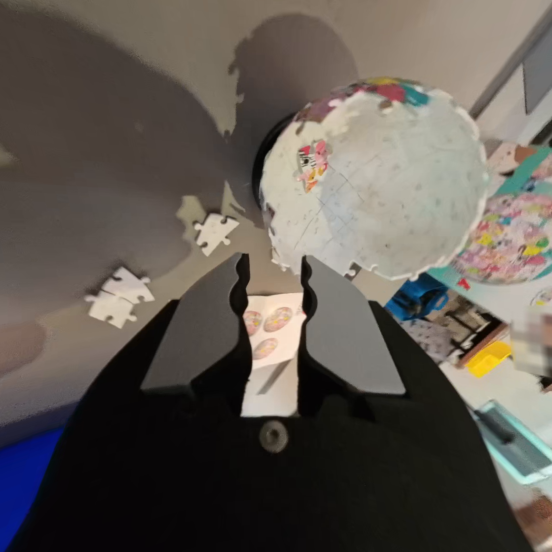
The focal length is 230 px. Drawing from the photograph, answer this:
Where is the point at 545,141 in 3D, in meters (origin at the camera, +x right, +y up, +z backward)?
(0.481, 0.240, -0.413)

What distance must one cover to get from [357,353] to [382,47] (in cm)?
22.2

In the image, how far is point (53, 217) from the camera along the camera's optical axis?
14.0cm

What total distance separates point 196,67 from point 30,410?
312mm

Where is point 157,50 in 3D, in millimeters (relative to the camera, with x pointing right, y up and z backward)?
(-61, 117, -120)

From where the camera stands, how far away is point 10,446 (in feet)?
0.735

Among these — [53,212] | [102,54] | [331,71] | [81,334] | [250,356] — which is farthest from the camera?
[81,334]

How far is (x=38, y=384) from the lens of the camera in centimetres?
20.2

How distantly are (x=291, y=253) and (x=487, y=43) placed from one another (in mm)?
263

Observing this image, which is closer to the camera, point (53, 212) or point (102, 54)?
point (102, 54)

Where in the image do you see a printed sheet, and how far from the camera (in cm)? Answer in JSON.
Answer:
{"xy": [271, 325], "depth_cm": 31.5}

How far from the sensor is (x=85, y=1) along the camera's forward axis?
0.101m

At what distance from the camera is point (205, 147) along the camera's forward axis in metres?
0.156

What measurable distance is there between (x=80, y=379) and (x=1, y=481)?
99 mm

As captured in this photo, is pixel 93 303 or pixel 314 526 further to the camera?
pixel 93 303

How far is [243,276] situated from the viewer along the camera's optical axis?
116mm

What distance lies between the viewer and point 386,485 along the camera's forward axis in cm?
4.3

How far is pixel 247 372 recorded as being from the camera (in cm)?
7.9
